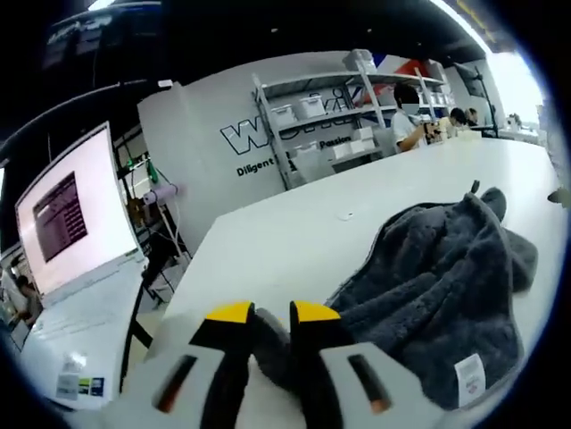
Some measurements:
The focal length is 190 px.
Of pixel column 323, row 227 and pixel column 200, row 149, the one farther from the camera is pixel column 200, row 149.
The distance separating pixel column 180, row 304 and pixel column 323, row 227 is roughly 0.41 metres.
The distance of pixel column 364, row 105 from pixel column 128, row 233 is about 3.22 metres.
Looking through the camera, pixel column 187, row 110 is about 1.93 metres away.
Out of pixel column 364, row 105 and pixel column 256, row 68, the one further from the camera is pixel column 364, row 105.
